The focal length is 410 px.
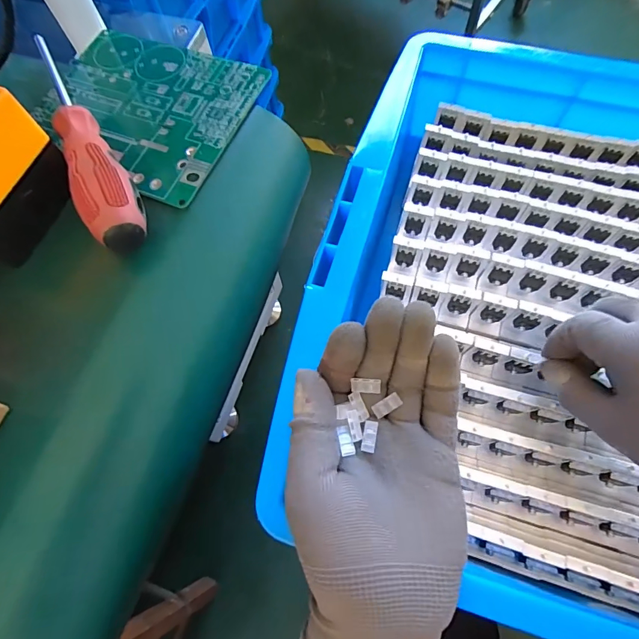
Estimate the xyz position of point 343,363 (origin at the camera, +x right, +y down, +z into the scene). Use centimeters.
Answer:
(1.3, 2.4, 22.4)

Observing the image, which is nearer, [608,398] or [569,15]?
[608,398]

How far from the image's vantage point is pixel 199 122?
272 mm

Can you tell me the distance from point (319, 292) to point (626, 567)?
275mm

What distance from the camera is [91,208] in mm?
212

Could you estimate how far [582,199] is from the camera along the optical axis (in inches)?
14.35

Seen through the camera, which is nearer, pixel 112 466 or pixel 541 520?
pixel 112 466

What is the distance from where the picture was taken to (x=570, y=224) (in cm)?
35.3

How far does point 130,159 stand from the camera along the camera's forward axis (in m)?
0.27

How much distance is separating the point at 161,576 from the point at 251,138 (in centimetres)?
97.0

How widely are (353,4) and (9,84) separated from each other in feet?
5.03

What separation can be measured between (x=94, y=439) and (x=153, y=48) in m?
0.27

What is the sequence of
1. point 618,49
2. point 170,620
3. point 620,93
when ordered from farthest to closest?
1. point 618,49
2. point 170,620
3. point 620,93

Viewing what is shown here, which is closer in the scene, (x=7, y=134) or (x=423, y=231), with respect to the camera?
(x=7, y=134)

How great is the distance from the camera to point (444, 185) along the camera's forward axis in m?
0.36

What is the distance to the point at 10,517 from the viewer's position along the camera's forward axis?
0.664 ft

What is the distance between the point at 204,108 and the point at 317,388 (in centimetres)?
20.1

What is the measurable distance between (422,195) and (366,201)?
0.09 metres

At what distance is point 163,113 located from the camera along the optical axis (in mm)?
279

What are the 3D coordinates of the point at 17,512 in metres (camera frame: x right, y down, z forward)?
(-0.149, 0.095, 0.204)

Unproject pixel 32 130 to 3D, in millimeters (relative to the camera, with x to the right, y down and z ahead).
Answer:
(-154, -102, 223)

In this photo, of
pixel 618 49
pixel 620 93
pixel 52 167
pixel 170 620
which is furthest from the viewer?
pixel 618 49

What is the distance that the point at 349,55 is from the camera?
1586 millimetres
